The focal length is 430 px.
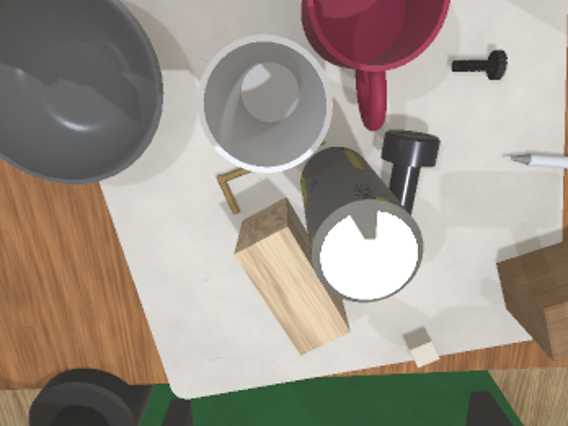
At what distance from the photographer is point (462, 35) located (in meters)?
0.291

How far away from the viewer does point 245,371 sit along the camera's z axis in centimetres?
38.3

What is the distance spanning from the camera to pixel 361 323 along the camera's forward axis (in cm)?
36.7

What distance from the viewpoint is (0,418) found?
1281 millimetres

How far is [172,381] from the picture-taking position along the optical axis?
38.6 cm

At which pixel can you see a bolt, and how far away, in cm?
(408, 160), 28.2 cm

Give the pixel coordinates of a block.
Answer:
(289, 276)

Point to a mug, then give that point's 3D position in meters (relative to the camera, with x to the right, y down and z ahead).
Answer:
(376, 0), at (0.060, -0.139, 0.280)

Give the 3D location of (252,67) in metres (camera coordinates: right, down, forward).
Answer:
(-0.021, -0.097, 0.290)

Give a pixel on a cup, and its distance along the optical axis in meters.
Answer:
(265, 103), 0.302 meters

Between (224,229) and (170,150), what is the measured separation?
0.233ft

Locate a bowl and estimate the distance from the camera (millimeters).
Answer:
[54,75], 296 millimeters

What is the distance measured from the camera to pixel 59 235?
0.340 metres

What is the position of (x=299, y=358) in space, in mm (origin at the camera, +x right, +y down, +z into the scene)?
(14, 127, 379)

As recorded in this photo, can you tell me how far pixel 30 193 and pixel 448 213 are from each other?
1.039 ft

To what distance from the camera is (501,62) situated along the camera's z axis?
0.279m

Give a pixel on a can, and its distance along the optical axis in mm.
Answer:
(358, 229), 194 mm

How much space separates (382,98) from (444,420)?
697mm

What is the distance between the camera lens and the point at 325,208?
0.682 feet
